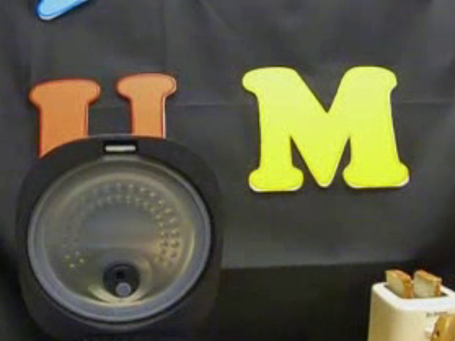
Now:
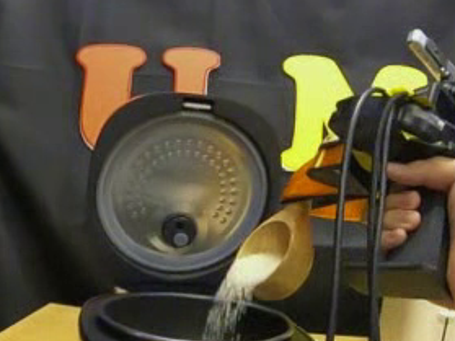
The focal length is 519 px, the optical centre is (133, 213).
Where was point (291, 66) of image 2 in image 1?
[250, 81]
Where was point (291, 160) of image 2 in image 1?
[262, 180]
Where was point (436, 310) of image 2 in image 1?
[422, 323]
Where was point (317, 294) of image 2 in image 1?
[297, 316]
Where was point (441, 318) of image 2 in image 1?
[427, 331]
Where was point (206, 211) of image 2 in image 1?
[148, 255]
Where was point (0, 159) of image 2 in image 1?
out of view
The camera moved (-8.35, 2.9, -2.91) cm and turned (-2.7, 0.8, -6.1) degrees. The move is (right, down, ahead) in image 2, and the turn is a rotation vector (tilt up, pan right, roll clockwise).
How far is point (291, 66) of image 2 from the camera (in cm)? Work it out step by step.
In image 1: (250, 81)
Lens distortion: too large to triangulate
Estimated depth ≈ 107.4 cm
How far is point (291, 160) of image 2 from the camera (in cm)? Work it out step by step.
In image 1: (262, 180)
Lens distortion: too large to triangulate
Estimated depth ≈ 106.9 cm
